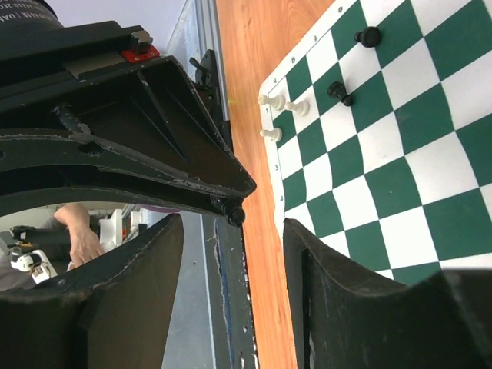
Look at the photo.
aim check on the board near (423,174), tolerance 5 cm
(Y/N) Answer: N.
Measure the gap from the fingertips to the black pawn near (337,92). Answer: 18.5 cm.
How far does the arm still need to advance before the fingertips are even with the board near (423,174)? Answer: 6.4 cm.
